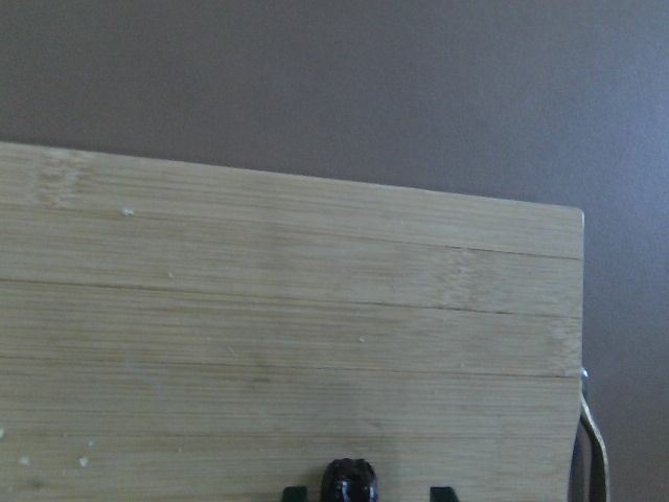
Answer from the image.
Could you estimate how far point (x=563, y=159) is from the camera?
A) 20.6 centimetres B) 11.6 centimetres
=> A
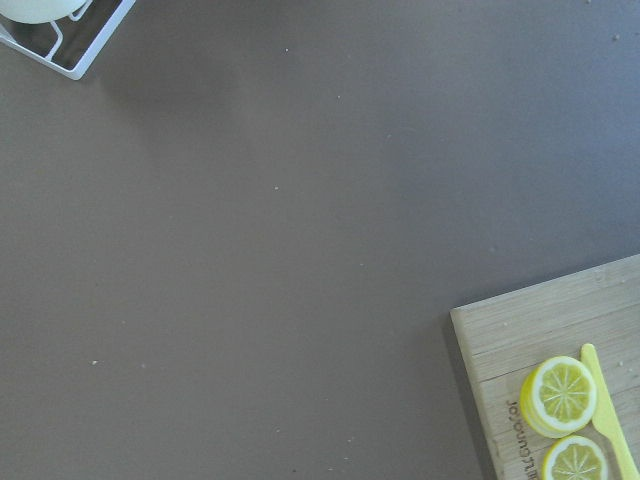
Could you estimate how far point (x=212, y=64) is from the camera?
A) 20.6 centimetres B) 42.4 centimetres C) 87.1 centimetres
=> B
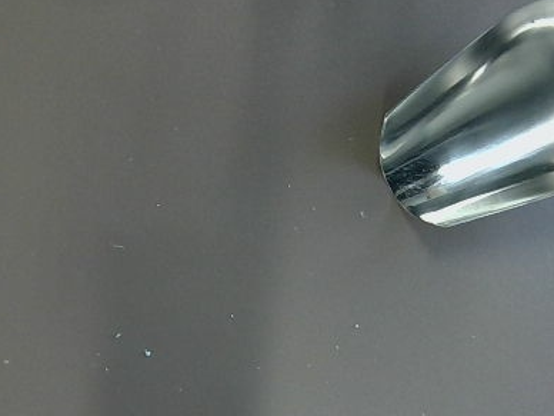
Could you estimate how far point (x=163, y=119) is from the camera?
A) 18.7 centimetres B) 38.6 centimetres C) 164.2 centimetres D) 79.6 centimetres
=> B
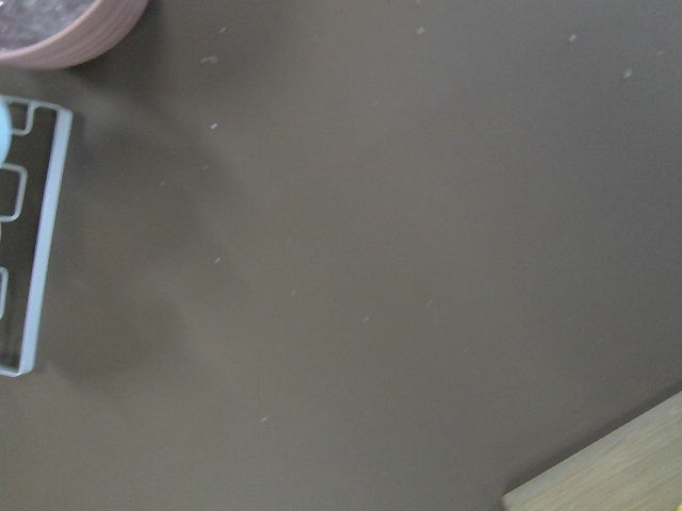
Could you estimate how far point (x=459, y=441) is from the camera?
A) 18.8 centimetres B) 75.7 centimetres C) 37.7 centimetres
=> C
